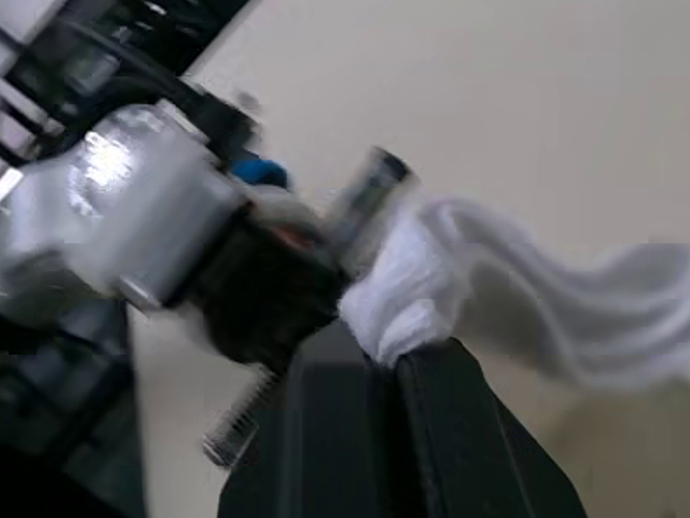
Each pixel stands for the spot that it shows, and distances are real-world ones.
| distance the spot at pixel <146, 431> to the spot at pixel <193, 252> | 188 mm |
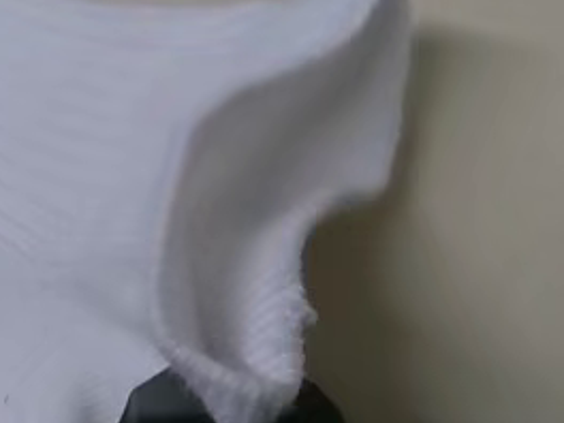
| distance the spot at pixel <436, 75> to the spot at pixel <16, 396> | 68 mm |
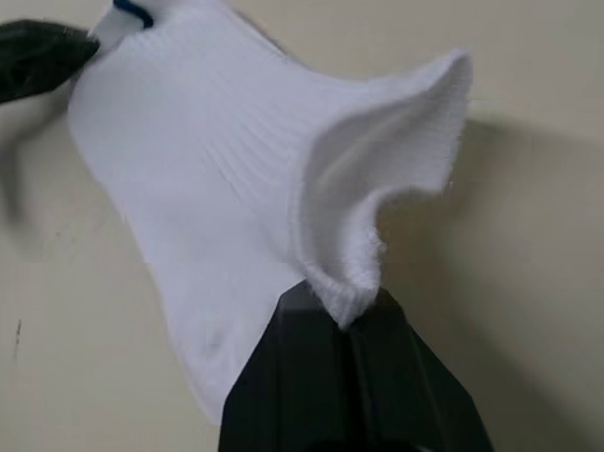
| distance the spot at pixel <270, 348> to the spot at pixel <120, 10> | 188 mm |
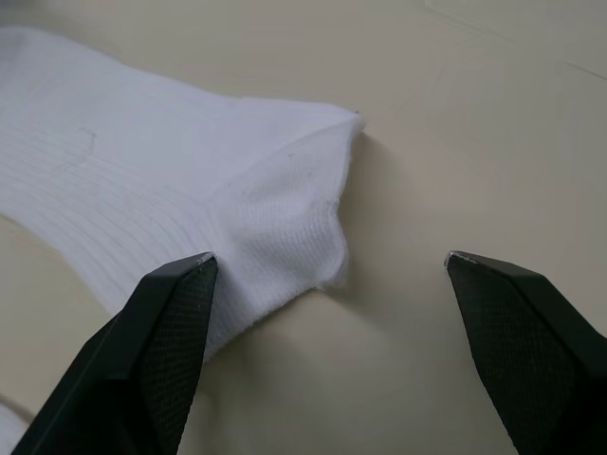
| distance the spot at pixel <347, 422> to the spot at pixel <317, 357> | 16 mm |
